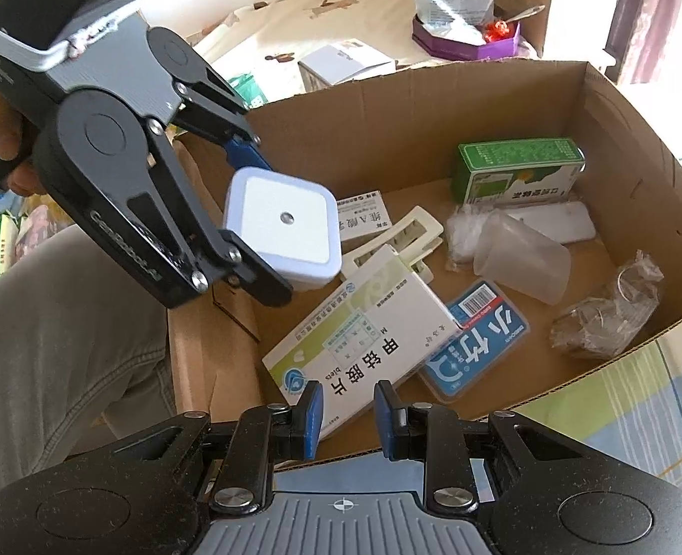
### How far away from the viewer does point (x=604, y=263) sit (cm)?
approx. 27.6 cm

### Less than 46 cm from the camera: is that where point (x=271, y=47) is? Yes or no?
no

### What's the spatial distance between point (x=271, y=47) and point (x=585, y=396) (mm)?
approx. 1214 mm

